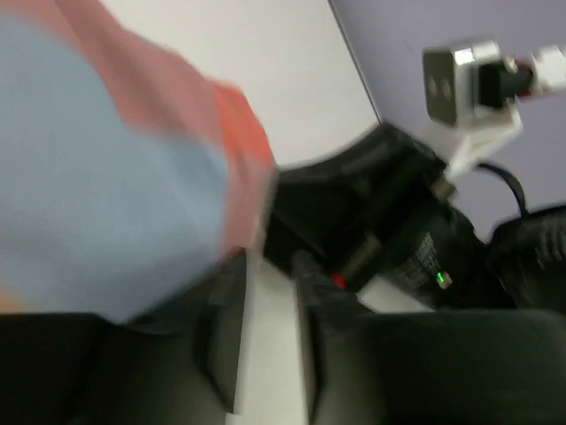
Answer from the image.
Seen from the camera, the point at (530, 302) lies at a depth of 176 millimetres.
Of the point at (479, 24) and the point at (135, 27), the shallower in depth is the point at (135, 27).
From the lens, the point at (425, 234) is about 190 millimetres away.
